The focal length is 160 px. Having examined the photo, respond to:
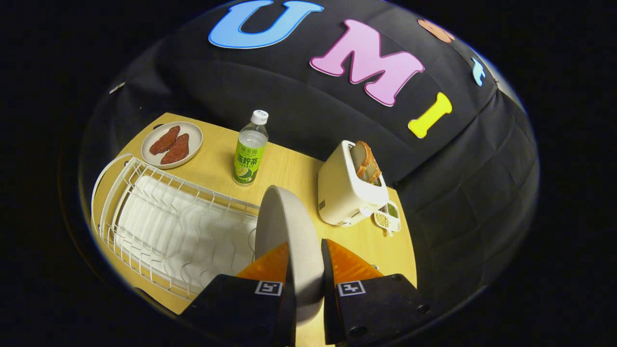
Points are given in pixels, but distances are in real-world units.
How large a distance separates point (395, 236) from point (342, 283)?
544mm

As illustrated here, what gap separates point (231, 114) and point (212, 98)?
0.114m

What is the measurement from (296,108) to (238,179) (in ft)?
1.119

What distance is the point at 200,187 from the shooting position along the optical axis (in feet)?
0.818

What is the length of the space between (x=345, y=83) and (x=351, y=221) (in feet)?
1.626

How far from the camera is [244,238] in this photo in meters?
0.278

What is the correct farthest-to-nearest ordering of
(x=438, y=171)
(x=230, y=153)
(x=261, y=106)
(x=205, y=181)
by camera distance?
(x=438, y=171), (x=261, y=106), (x=230, y=153), (x=205, y=181)

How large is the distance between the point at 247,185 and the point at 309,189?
0.182 m

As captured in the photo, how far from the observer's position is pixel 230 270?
22.0 cm

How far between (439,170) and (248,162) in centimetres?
103.0

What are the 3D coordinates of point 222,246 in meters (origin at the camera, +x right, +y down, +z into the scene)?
(-0.176, 0.149, 0.248)

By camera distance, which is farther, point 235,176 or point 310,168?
point 310,168

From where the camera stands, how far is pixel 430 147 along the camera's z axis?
0.703m

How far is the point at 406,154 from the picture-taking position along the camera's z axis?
29.04 inches

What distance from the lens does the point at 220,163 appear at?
1.245ft

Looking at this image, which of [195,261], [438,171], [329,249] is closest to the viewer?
[329,249]

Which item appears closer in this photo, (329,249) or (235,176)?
(329,249)

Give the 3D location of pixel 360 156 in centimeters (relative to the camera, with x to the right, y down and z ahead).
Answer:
(11.4, -6.3, 36.3)

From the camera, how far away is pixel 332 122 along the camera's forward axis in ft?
1.840

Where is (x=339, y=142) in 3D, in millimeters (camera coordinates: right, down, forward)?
(112, -179, 645)

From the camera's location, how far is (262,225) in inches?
9.22

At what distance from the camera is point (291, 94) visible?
45.0cm

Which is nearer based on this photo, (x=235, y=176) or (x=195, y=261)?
(x=195, y=261)
